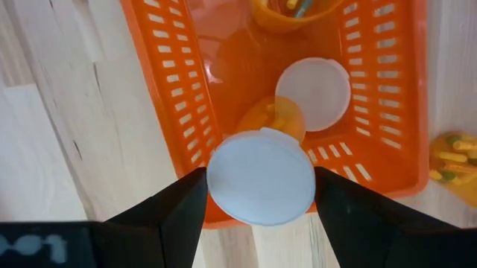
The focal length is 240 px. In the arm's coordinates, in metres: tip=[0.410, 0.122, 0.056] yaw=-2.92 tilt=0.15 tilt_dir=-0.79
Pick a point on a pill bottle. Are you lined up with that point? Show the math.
Pill bottle: pixel (260, 177)
Going straight down, the gripper lands at: (262, 178)
Gap right in the image ~ -0.001 m
Gap up in the image ~ 0.007 m
Image right, in the arm's axes = (cos(yaw), sin(yaw)) = (cos(-2.92), sin(-2.92)) = (-0.976, -0.220)
Image up, in the arm's axes = (-sin(yaw), cos(yaw)) = (0.220, -0.976)
Move = gap right * image right + gap up * image up = -0.001 * (-0.976, -0.220) + 0.007 * (0.220, -0.976) = (0.003, -0.007) m
Goal = tip + move = (0.410, 0.122) + (0.003, -0.007) = (0.413, 0.115) m
Distance to move = sqrt(0.003**2 + (-0.007)**2) = 0.008 m
Lined up (within 0.02 m)? 0.008 < 0.02, so yes
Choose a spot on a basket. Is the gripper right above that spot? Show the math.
Basket: pixel (186, 112)
Going straight down, the gripper lands at: (262, 178)
Gap right in the image ~ -0.039 m
Gap up in the image ~ 0.028 m
Image right, in the arm's axes = (cos(yaw), sin(yaw)) = (cos(-2.92), sin(-2.92)) = (-0.976, -0.220)
Image up, in the arm's axes = (-sin(yaw), cos(yaw)) = (0.220, -0.976)
Move = gap right * image right + gap up * image up = -0.039 * (-0.976, -0.220) + 0.028 * (0.220, -0.976) = (0.044, -0.019) m
Goal = tip + move = (0.410, 0.122) + (0.044, -0.019) = (0.454, 0.103) m
Distance to move = sqrt(0.044**2 + (-0.019)**2) = 0.048 m
Lined up (within 0.02 m)? 0.048 >= 0.02, so no
